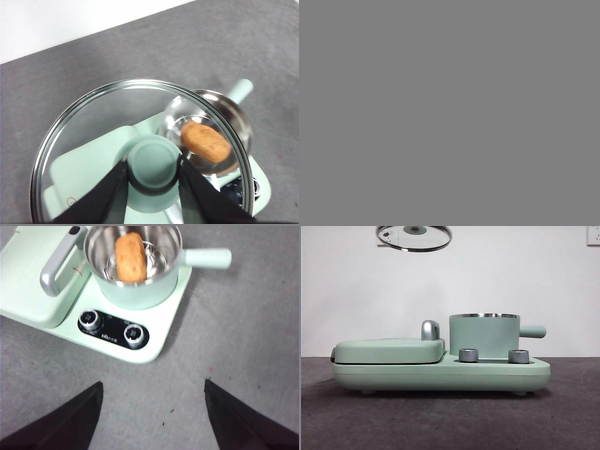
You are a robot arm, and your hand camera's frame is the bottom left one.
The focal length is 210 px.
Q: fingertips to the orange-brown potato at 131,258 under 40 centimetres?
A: yes
